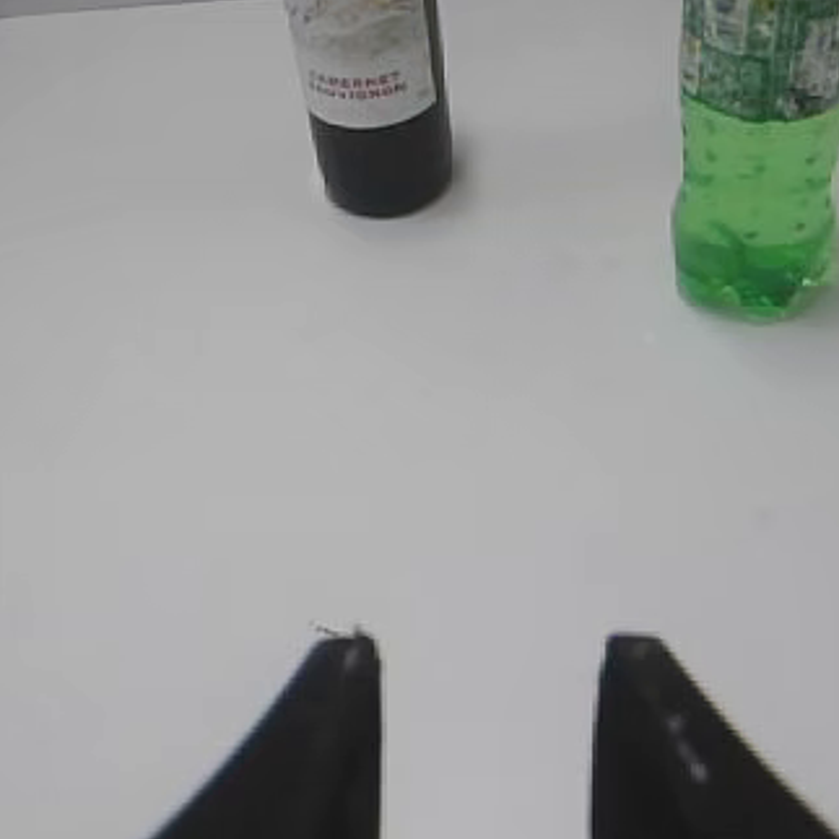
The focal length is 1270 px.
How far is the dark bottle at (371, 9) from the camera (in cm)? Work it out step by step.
Physical size ≈ 5.6 cm
Edges: (289, 18), (434, 3)
Size in pixels = √((434 − 289)² + (18 − 3)²) = 146 px
Depth = focal length × physical size / size in pixels = 1270 × 5.6 / 146 = 48.7 cm
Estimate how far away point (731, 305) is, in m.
0.49
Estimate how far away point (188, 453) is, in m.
0.47
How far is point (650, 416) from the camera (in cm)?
46.7
